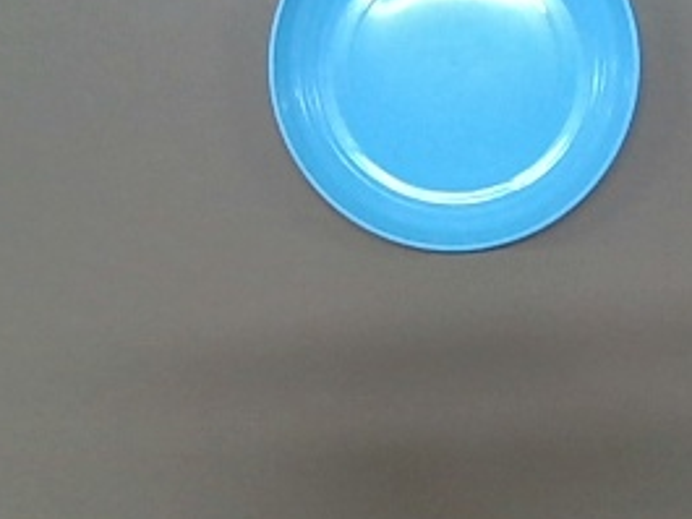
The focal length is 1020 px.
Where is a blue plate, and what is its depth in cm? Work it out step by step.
Location: (458, 37)
Opposite edges: (270, 63), (638, 63)
Span in pixels = 638 − 270 = 368 px
True span ≈ 19.7 cm
Depth = focal length × true span ÷ span in pixels = 1020 × 19.7 ÷ 368 = 54.6 cm
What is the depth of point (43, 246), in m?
0.58
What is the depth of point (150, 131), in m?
0.57
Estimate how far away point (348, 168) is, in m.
0.56
